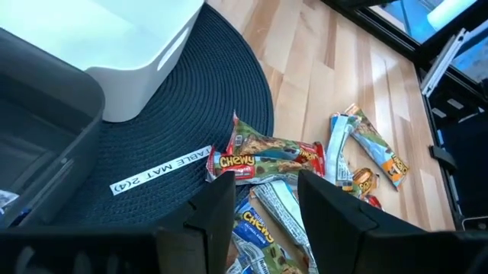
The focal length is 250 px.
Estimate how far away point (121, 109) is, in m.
0.203
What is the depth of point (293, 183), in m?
0.256
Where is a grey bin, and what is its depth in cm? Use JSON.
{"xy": [51, 95], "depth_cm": 18.5}
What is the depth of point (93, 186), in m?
0.191
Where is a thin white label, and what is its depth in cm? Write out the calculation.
Position in the image: (134, 181)
Edge pixels: (111, 190), (210, 150)
Size in the image = √((210 - 111)² + (190 - 150)²) = 107 px
Actual size ≈ 9.4 cm
Depth = focal length × actual size / size in the image = 250 × 9.4 / 107 = 22.0 cm
